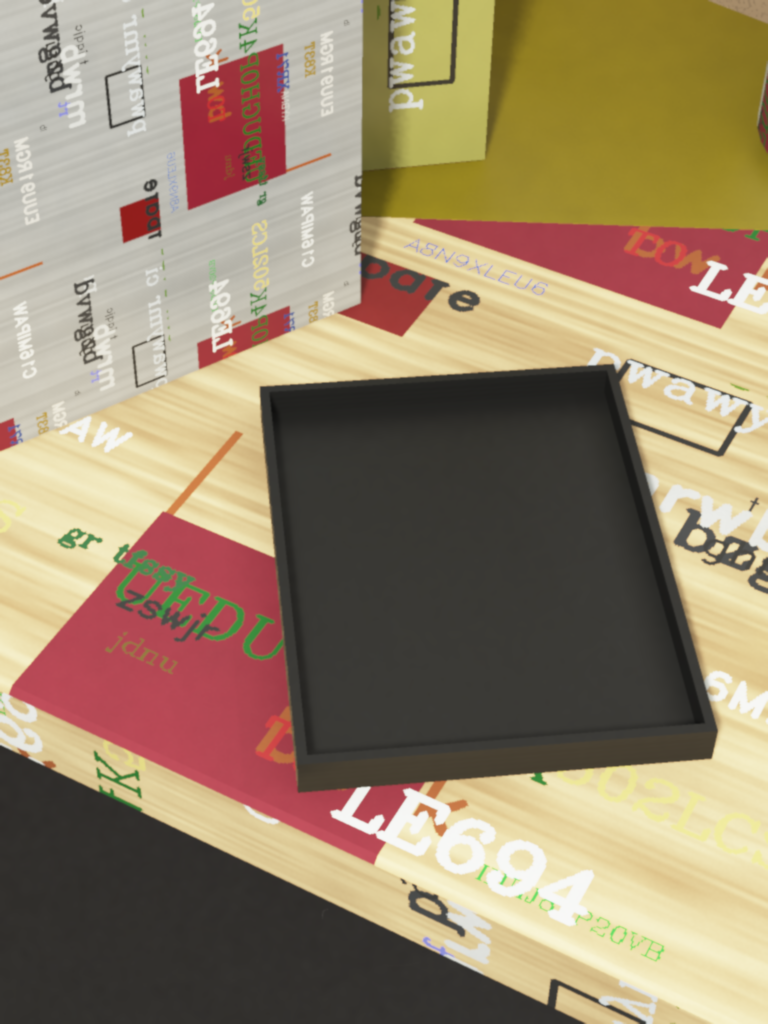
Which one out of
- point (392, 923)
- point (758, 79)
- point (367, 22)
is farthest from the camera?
point (758, 79)

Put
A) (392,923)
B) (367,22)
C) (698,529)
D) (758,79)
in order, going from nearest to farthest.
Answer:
(392,923)
(698,529)
(367,22)
(758,79)

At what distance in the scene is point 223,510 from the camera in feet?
1.906

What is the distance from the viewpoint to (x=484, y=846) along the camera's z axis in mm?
502

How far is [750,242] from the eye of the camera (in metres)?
0.671

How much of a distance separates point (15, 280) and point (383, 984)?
0.830 meters

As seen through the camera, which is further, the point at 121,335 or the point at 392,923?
the point at 121,335

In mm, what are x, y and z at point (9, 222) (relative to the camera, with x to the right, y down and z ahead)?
(-101, -78, 543)

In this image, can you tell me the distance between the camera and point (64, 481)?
0.588 metres

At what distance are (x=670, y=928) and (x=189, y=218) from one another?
242 millimetres

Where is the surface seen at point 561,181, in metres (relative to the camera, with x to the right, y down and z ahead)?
(0.061, -0.114, 0.692)

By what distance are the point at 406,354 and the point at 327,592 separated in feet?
0.345

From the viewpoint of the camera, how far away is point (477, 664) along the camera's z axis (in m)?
0.539

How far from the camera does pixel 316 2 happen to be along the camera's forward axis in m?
0.556

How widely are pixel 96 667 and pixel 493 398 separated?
15.2cm

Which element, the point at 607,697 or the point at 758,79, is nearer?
the point at 607,697

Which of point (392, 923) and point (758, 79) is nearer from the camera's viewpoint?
point (392, 923)

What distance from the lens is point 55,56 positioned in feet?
1.699

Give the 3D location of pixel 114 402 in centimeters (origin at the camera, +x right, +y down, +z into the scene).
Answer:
(-8.2, -3.3, 61.0)

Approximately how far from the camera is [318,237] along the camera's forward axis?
24.21 inches

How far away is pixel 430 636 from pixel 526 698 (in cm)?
3.3

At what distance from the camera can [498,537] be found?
0.571 metres

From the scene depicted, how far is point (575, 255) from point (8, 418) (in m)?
0.198
